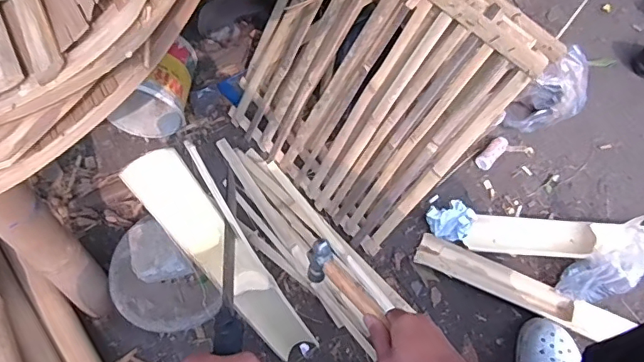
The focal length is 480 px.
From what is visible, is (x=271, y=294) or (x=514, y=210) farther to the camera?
(x=514, y=210)

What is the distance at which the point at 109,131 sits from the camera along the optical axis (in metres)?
1.154

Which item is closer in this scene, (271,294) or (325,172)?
(271,294)

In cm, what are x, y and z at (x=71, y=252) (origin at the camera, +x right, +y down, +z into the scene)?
(-39.8, 11.3, 78.1)

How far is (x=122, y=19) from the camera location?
0.337 meters

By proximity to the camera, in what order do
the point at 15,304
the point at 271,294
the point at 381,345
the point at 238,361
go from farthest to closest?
the point at 15,304, the point at 271,294, the point at 381,345, the point at 238,361

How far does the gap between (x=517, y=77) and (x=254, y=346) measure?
2.131 feet

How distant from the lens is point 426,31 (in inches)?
32.15

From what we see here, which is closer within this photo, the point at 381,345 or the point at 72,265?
the point at 381,345

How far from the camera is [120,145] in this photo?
112.4cm

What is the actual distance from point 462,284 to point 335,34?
555 mm

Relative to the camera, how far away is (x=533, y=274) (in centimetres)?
96.0

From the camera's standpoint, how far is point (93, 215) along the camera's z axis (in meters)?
1.038

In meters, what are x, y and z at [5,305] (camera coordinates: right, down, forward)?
(-0.517, 0.203, 0.806)

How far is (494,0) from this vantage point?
743 millimetres

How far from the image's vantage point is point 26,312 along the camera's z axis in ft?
2.822

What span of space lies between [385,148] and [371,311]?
0.419 metres

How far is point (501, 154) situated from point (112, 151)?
88.5 centimetres

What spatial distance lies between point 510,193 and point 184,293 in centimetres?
71.1

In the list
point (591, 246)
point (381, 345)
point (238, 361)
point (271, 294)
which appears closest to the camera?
point (238, 361)

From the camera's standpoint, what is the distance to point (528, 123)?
3.518ft

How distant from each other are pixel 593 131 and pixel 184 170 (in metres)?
0.982

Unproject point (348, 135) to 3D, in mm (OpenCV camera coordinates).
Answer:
(53, -91, 956)
